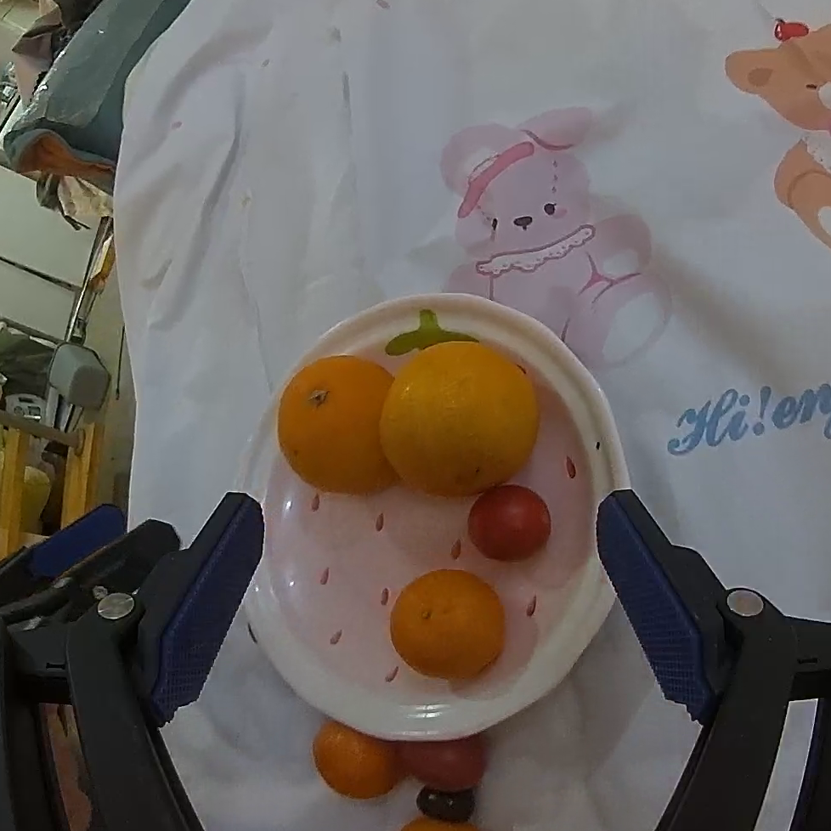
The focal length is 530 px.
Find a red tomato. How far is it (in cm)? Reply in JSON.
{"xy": [509, 521], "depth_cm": 18.8}
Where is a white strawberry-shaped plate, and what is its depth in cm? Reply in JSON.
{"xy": [587, 458], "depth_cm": 18.7}
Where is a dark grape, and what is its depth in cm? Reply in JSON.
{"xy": [445, 804], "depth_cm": 16.1}
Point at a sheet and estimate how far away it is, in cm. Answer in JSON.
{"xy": [704, 306], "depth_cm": 17.9}
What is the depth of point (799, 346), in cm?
15.0
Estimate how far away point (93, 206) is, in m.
0.676
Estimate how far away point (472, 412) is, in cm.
18.2
